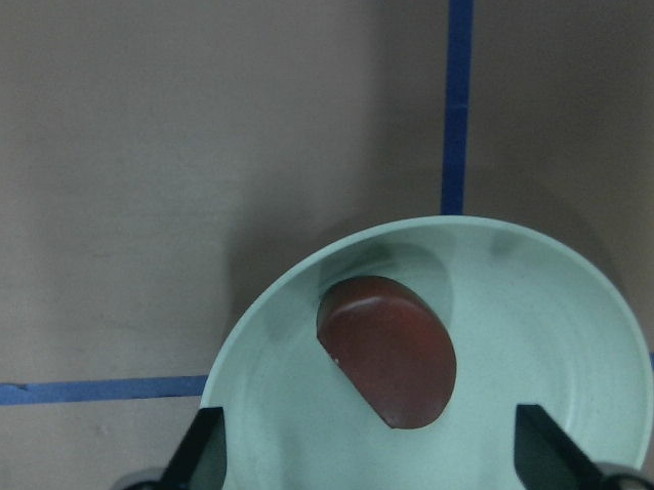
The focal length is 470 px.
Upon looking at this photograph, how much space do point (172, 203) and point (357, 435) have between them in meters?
0.136

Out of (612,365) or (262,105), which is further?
(612,365)

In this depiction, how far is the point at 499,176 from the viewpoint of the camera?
20.4cm

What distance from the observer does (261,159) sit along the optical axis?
19.5 centimetres

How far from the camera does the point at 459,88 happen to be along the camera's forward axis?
194 mm

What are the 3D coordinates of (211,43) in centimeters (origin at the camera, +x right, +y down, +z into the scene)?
(-4.5, -7.8, 18.3)

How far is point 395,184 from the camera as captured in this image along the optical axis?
0.201 m

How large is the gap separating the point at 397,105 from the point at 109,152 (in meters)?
0.117

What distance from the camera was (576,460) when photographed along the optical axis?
4.40 inches

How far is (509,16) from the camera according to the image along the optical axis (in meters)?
0.189

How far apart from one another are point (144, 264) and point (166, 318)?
0.025 metres

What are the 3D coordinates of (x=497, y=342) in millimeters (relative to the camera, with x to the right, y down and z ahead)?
(79, 45, 219)

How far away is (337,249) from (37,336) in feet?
0.450

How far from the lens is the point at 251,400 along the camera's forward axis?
21.1cm

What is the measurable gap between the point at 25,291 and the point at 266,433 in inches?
4.75

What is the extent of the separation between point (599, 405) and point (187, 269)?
0.198m

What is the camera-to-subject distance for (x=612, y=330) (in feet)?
0.666

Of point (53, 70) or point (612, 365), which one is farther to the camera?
point (612, 365)

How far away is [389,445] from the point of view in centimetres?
22.8

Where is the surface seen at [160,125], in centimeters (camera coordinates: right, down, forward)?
(-6.6, -4.7, 18.9)
